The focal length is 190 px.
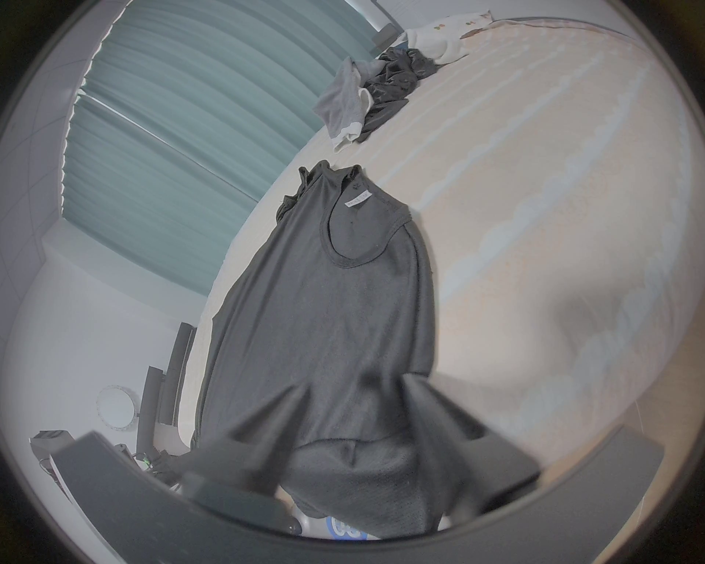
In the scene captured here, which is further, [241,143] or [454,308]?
[241,143]

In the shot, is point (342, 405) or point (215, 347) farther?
point (215, 347)

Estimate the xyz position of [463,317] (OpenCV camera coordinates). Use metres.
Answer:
(0.058, 0.019, 0.090)

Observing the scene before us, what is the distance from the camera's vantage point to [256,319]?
0.267 metres

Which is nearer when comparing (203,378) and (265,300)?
(265,300)

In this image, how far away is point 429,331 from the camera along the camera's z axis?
0.325 ft

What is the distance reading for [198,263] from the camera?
1841 millimetres

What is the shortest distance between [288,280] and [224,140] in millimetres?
1656

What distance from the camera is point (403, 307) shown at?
0.116 metres

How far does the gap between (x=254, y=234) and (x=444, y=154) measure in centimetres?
68.2

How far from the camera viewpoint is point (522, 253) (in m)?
0.079

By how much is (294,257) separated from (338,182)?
129 millimetres

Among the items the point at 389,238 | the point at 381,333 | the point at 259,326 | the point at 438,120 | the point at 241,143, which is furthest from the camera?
the point at 241,143

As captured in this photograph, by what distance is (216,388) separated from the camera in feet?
0.991

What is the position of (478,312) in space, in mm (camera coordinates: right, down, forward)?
(64, 15, 86)

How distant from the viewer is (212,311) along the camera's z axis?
2.321 feet

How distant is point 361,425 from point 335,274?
0.126 metres

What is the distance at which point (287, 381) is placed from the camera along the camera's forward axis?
0.167 m

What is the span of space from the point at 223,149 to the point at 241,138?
17.2 centimetres

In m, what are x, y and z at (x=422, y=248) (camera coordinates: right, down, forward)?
(0.047, -0.023, 0.122)

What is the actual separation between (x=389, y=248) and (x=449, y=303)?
0.066 meters

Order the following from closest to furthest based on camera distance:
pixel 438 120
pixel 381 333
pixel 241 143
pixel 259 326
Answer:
pixel 381 333
pixel 438 120
pixel 259 326
pixel 241 143

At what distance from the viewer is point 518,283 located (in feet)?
0.250
